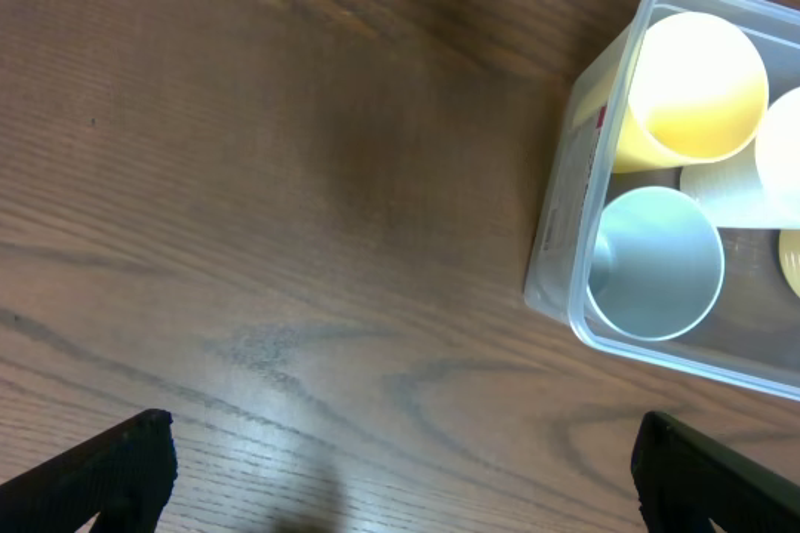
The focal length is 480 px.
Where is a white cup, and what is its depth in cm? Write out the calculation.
Pixel: (790, 185)
Edges: (774, 104), (774, 227)
Apparent size = 227 - 104 = 123 px
Real size ≈ 6.5 cm
Depth = focal length × real size / apparent size = 480 × 6.5 / 123 = 25.4 cm
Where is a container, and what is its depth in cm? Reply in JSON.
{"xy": [768, 347], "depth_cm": 33.9}
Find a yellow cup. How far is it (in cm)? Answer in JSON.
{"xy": [698, 96], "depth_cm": 26.5}
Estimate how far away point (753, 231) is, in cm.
33.6
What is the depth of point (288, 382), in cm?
30.5
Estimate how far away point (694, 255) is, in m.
0.251
